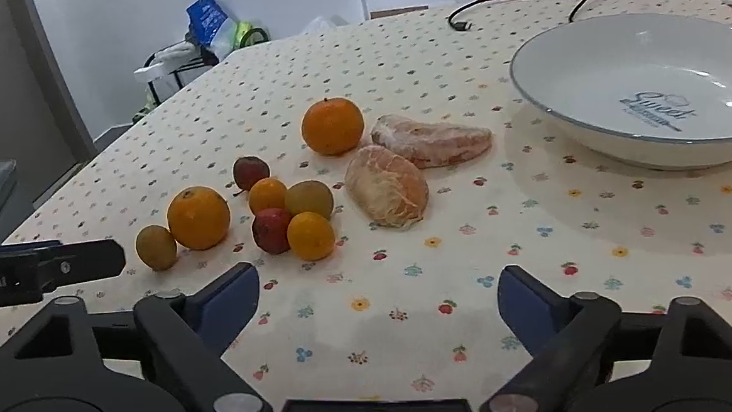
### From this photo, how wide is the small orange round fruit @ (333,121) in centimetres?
4 cm or so.

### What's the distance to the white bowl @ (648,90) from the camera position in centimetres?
Roughly 30 cm.

